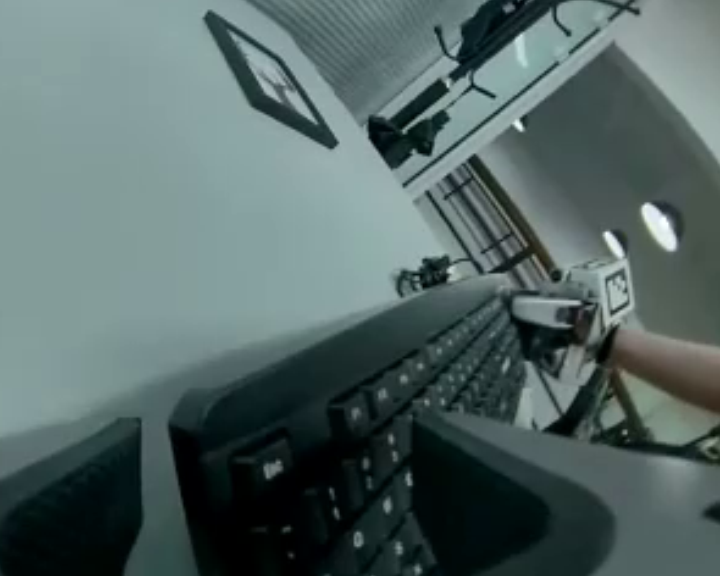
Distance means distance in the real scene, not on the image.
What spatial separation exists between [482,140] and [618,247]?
14.345 feet

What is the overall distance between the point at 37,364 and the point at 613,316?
0.535 meters

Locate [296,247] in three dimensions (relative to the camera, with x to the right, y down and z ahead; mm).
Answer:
(-42, -27, 242)

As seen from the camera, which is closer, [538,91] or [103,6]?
[103,6]

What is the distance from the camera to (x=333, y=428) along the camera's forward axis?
11.1cm

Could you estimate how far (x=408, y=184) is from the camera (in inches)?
88.91

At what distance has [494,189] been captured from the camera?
2257mm

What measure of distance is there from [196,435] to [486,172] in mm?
2471

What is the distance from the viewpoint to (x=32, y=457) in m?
0.069

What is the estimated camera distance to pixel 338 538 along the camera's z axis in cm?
10.4

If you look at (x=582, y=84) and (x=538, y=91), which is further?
(x=582, y=84)

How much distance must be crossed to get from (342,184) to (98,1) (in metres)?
0.307

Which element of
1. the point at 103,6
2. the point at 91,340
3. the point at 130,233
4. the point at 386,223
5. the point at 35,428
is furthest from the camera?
the point at 386,223

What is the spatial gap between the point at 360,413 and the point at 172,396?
64mm

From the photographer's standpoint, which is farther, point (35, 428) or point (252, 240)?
point (252, 240)

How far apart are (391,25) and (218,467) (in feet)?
4.100

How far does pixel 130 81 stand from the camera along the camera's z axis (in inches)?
7.10

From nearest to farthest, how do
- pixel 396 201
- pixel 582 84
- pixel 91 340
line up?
pixel 91 340 < pixel 396 201 < pixel 582 84

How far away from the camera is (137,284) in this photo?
0.409ft

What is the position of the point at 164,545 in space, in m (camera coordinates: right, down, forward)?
(-0.052, 0.077, 0.087)

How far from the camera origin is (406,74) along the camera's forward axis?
49.02 inches

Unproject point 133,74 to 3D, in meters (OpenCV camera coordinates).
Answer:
(-0.148, -0.143, 0.187)

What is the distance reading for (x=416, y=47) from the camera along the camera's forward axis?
3.706ft
